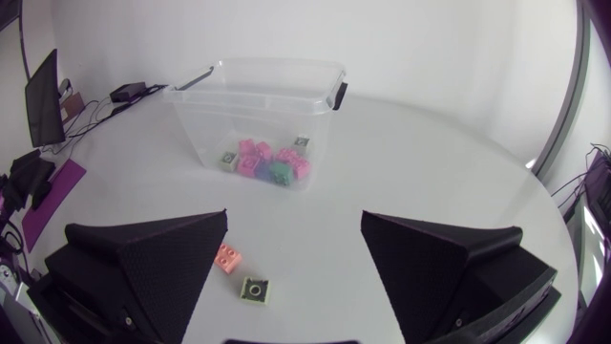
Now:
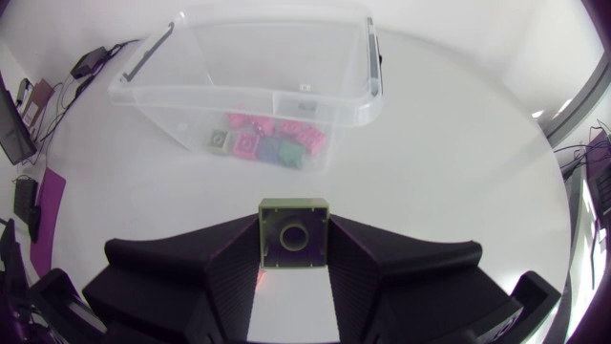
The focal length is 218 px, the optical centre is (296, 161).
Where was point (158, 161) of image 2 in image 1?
[175, 170]
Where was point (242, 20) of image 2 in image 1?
[261, 76]
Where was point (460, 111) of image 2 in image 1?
[437, 159]
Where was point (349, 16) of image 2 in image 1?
[333, 75]
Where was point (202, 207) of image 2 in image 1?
[202, 204]
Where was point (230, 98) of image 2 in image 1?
[244, 100]
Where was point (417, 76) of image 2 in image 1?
[399, 135]
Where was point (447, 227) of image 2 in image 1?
hidden
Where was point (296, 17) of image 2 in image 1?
[298, 76]
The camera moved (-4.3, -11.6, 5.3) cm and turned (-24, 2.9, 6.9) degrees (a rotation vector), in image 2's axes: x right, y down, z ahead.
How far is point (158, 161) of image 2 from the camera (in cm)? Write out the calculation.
In image 1: (175, 170)
Lens distortion: too large to triangulate
Depth by eye ≈ 32.3 cm
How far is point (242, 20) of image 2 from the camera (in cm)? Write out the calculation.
In image 1: (261, 76)
Lens distortion: too large to triangulate
Depth by eye ≈ 25.0 cm
